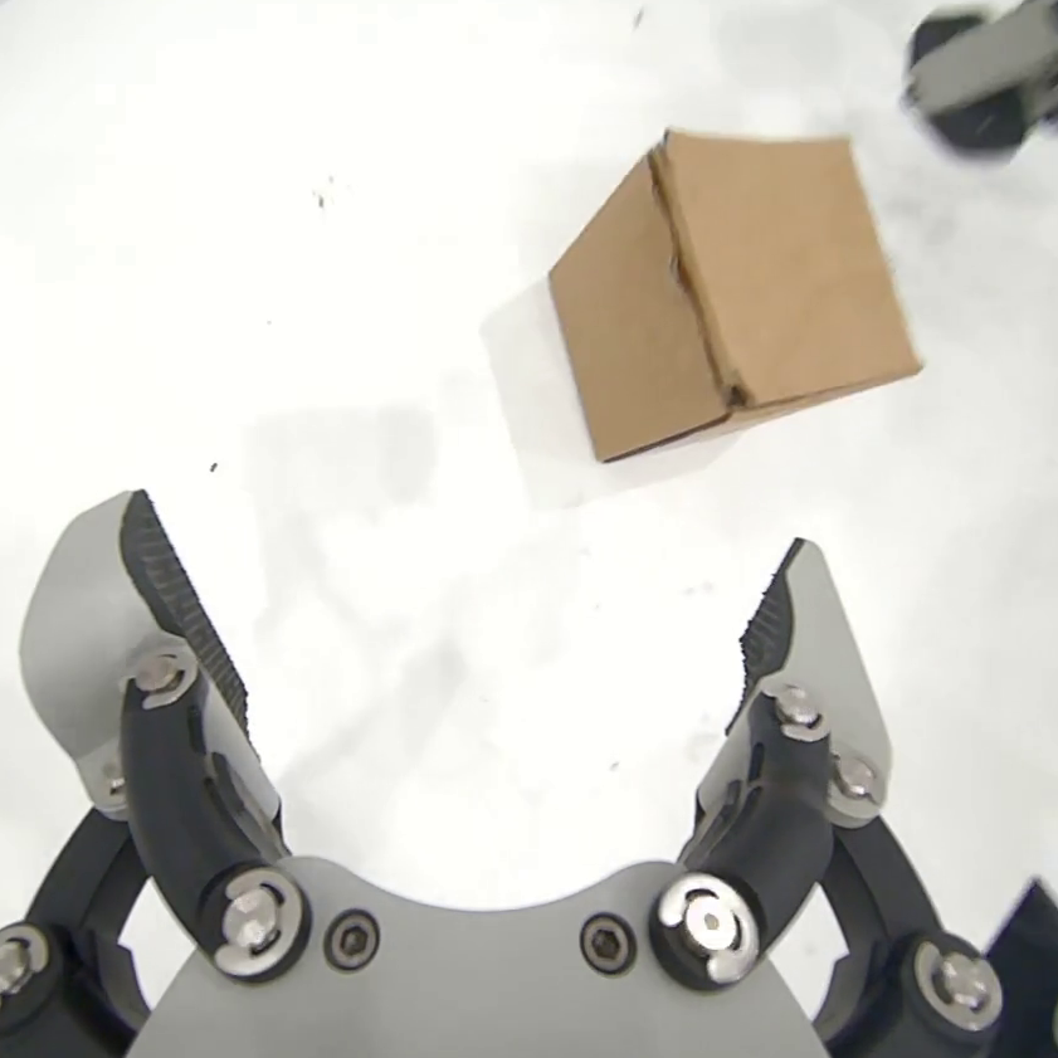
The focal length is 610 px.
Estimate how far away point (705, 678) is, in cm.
24.8
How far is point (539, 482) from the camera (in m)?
0.239
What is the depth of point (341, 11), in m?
0.237
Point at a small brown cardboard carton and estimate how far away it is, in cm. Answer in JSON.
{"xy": [730, 287], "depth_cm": 16.7}
